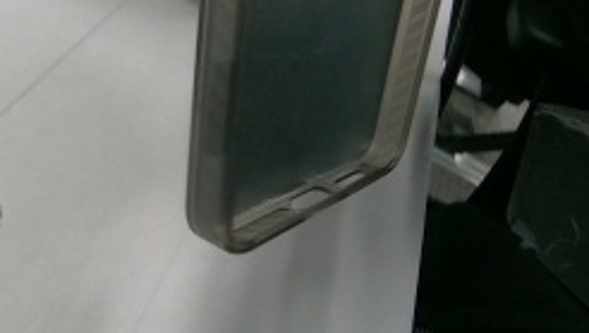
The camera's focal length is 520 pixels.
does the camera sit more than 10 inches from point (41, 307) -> No.
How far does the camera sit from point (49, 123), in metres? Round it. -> 0.21
